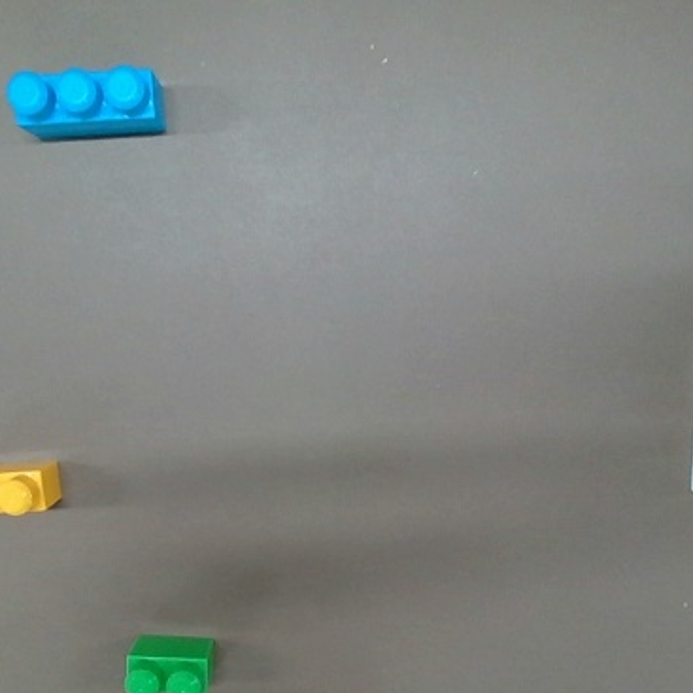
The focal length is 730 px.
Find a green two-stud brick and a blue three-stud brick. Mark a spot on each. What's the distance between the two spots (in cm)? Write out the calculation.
Green two-stud brick: at (169, 669), depth: about 56.2 cm
Blue three-stud brick: at (87, 101), depth: about 47.8 cm
Difference in the image plane: about 40.1 cm
Depth difference = 56.2 - 47.8 = 8.4 cm
Straight-line distance = sqrt(difference in the image plane^2 + depth difference^2) = sqrt(40.1^2 + 8.4^2) = 41.0 cm
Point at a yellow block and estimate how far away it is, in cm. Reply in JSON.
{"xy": [6, 490], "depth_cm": 52.6}
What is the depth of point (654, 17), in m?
0.514
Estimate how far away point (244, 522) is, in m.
0.582
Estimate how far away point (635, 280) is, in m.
0.550
